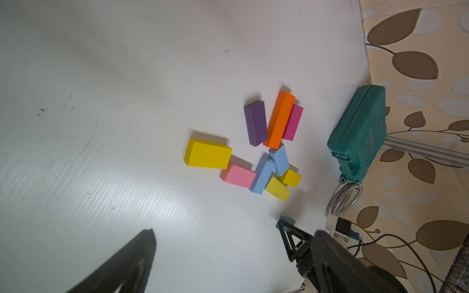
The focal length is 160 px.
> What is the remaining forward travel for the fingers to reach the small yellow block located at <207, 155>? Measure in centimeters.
12.0 centimeters
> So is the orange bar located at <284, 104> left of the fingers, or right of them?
right
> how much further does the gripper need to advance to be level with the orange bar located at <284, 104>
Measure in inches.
8.0 inches
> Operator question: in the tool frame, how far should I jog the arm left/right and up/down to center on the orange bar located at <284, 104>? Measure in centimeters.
right: 8.2 centimeters, up: 2.4 centimeters
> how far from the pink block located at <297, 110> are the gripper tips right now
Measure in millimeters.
248 millimeters
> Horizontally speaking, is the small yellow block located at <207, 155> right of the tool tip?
no
